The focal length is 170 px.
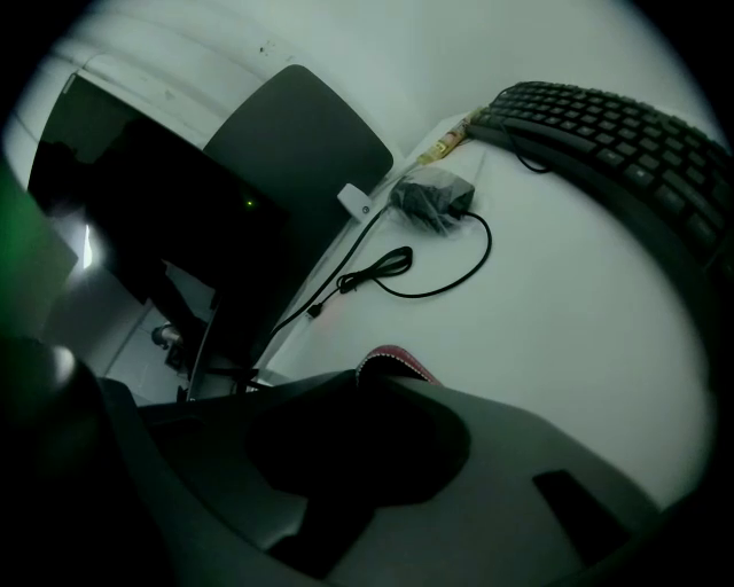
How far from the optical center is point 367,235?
0.239 meters

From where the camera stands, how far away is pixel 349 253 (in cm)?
23.5

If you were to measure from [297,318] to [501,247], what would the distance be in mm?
278

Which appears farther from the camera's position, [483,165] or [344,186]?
[344,186]

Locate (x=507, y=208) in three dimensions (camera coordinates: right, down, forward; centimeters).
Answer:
(11.8, -6.6, 11.1)

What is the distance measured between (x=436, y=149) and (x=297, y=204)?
8.76 inches

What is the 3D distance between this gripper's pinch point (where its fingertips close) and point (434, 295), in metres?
0.081

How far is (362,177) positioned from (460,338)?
275mm

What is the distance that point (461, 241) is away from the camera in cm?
13.1

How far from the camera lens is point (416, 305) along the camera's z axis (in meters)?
0.136

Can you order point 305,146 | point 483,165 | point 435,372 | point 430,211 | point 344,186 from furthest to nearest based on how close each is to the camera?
point 344,186 > point 305,146 > point 483,165 > point 430,211 > point 435,372

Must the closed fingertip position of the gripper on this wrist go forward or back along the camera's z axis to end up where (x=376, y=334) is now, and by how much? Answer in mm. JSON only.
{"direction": "forward", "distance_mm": 44}

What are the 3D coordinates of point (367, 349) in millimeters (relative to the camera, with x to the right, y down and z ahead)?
(3, 54, 149)

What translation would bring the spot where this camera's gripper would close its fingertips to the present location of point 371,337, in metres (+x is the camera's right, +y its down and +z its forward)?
(0.014, -0.008, 0.047)

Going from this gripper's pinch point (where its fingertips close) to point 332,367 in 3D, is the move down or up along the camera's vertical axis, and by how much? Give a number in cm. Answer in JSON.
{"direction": "down", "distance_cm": 2.9}

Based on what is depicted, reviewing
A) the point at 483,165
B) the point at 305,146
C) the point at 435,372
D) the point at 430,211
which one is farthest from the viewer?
the point at 305,146

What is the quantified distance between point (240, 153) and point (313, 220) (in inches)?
5.69

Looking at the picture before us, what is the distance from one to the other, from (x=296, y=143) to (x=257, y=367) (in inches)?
15.27

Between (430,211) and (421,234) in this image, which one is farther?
(421,234)

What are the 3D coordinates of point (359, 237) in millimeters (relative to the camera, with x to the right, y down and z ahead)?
(-6, -70, 235)

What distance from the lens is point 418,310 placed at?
133mm

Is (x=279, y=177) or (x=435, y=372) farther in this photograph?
(x=279, y=177)

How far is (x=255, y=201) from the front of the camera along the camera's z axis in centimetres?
12.4

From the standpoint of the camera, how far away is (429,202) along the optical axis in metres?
0.119

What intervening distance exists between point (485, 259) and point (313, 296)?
0.208 metres

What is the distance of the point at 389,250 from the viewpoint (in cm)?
19.1

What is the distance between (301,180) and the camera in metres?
0.220
